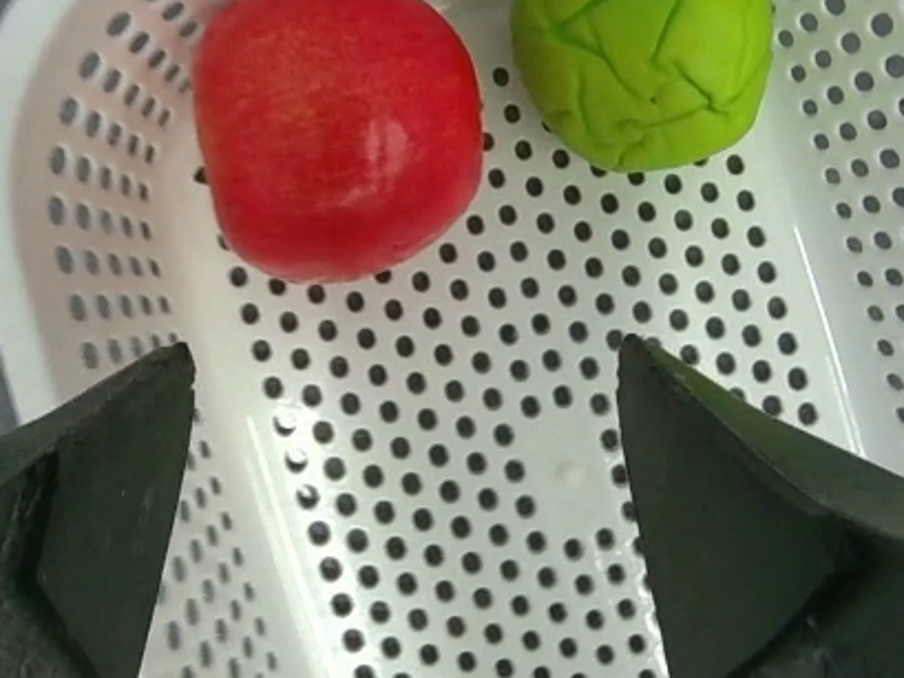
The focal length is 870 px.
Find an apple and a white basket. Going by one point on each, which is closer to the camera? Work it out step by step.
Apple: pixel (339, 122), depth ~ 19.5 cm
White basket: pixel (403, 597), depth ~ 27.0 cm
Compare the depths: 19.5 < 27.0
Closer to the camera: apple
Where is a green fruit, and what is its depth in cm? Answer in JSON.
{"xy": [644, 27], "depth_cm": 20.8}
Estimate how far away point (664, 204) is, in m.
0.273
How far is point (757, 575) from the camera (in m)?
0.090
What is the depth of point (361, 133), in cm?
19.6
